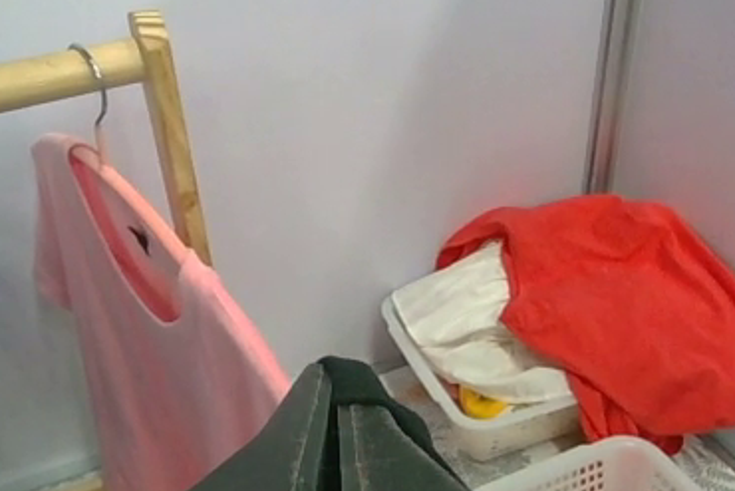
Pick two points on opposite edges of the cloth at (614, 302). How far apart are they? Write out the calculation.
Real size ≈ 33.0 cm
Opposite edges: (532, 208), (723, 427)
Size in pixels = √((723 - 532)² + (427 - 208)²) = 291 px
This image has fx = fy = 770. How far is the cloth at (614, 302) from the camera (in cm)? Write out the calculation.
Distance from the camera = focal length × real size / size in pixels = 770 × 33.0 / 291 = 87.3 cm
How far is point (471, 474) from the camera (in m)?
0.905
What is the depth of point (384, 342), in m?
1.054
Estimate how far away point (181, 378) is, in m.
0.557
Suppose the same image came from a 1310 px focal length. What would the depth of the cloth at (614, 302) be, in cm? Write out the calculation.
Distance from the camera = focal length × real size / size in pixels = 1310 × 33.0 / 291 = 148.6 cm
